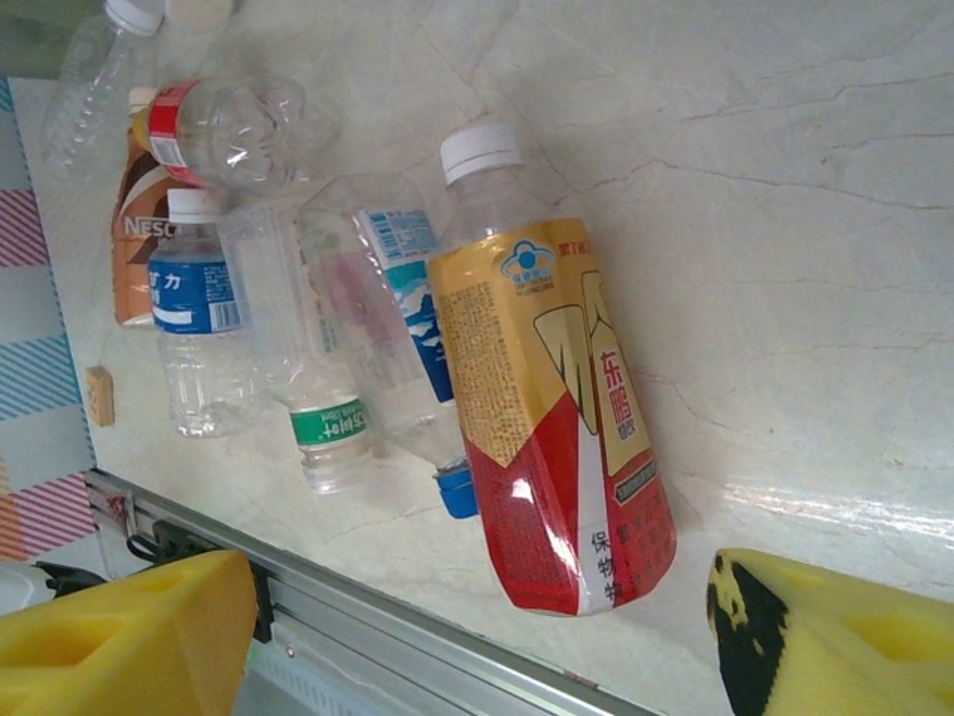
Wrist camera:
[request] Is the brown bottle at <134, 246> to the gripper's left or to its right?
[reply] left
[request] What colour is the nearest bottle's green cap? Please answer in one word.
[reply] White
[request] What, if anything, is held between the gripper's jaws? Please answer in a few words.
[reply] Nothing; the jaws are open.
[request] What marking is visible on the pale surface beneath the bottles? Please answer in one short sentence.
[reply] The surface has thin brownish veins resembling those of marble.
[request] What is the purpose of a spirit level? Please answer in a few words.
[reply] Checking whether surfaces are level
